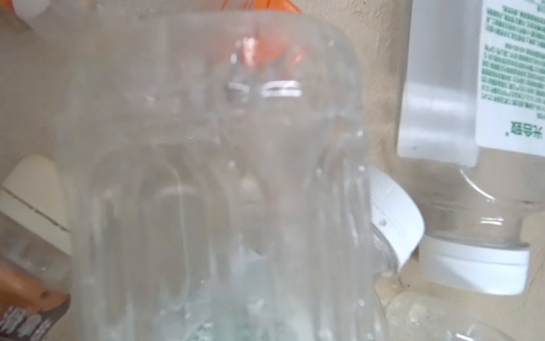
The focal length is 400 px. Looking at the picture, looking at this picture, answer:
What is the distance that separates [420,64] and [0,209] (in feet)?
0.512

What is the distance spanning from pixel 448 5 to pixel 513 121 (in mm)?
48

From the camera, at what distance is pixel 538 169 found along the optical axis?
164 millimetres

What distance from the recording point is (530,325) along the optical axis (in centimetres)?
22.8

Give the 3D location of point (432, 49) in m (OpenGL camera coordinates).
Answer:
(0.062, 0.045, -0.164)

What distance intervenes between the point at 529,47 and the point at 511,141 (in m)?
0.036

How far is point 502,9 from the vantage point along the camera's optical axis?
0.158 metres

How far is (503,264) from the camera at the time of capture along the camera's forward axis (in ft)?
0.530

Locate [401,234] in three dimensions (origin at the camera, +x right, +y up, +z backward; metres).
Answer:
(0.043, -0.020, -0.140)

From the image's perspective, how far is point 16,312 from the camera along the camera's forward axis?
9.9 centimetres

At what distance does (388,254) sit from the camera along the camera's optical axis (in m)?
0.142

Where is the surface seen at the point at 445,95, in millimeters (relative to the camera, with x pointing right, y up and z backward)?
(63, 26, -154)

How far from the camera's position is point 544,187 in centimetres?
16.5

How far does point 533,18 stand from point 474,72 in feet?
0.123

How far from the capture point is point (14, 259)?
0.103 metres

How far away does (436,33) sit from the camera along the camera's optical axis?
164 mm
